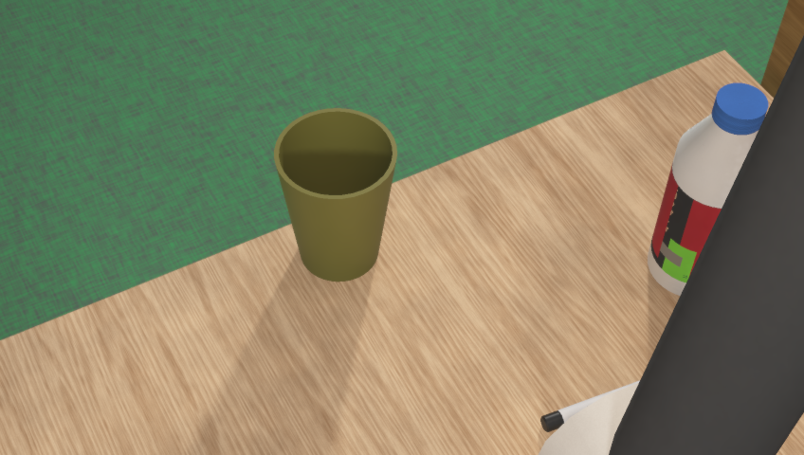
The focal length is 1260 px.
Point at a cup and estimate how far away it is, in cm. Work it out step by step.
Location: (337, 168)
Edge pixels: (323, 109), (367, 271)
Size in the image = sqrt((367 - 323)^2 + (271 - 109)^2) = 168 px
Actual size ≈ 11.3 cm
Distance = focal length * actual size / size in the image = 1260 * 11.3 / 168 = 84.8 cm
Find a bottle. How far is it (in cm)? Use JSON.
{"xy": [703, 181], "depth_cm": 75.0}
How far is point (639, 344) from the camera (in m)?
0.808
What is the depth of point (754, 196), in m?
0.452
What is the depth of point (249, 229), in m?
1.935
